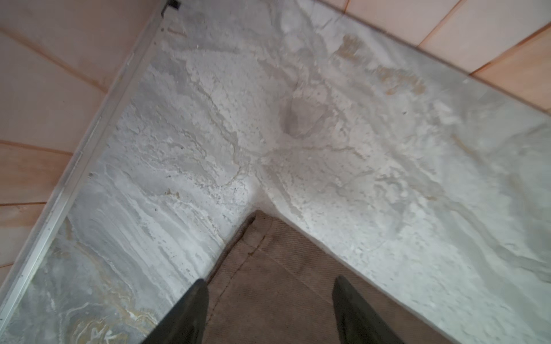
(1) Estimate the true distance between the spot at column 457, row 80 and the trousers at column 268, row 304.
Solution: 0.210 m
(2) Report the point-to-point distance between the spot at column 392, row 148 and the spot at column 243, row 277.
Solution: 0.142 m
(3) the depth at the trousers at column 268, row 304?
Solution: 0.142 m
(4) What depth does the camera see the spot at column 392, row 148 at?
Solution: 0.144 m
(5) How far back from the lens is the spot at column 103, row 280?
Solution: 0.150 m
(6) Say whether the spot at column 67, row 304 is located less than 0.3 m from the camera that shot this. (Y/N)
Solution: Y
